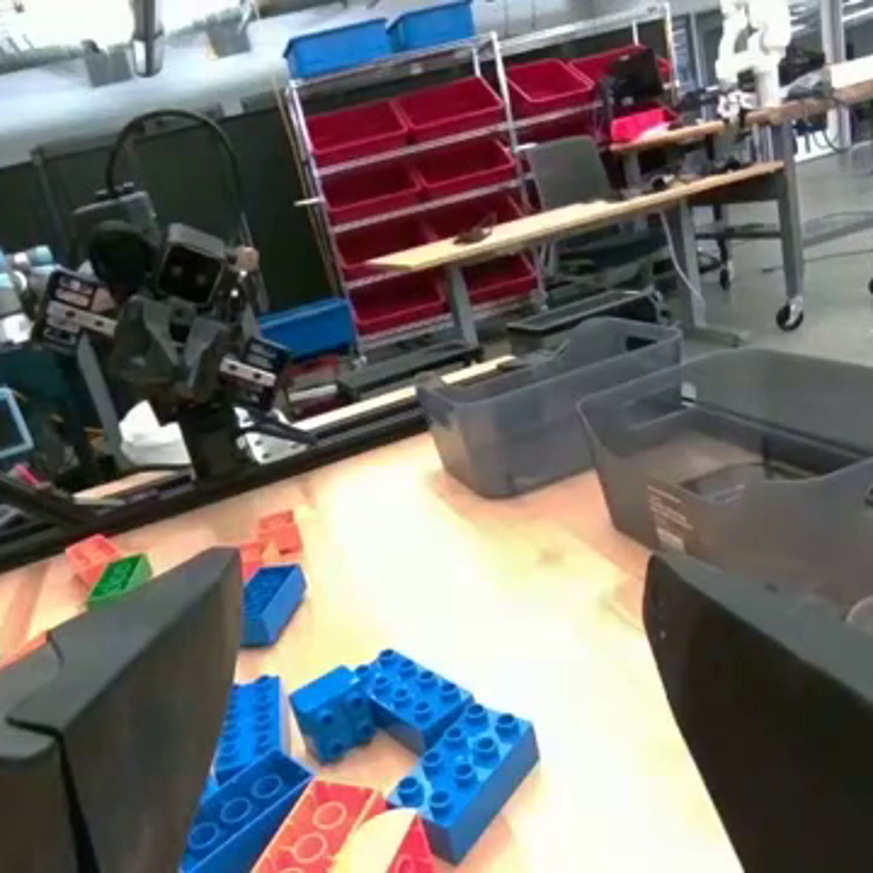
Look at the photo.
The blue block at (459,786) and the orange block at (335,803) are 0.05 m apart.
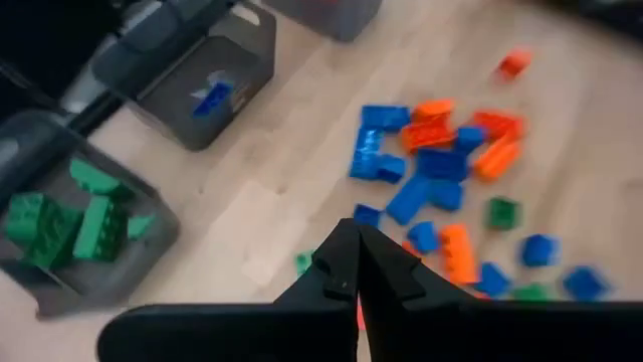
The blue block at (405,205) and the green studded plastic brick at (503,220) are 0.12 m apart.
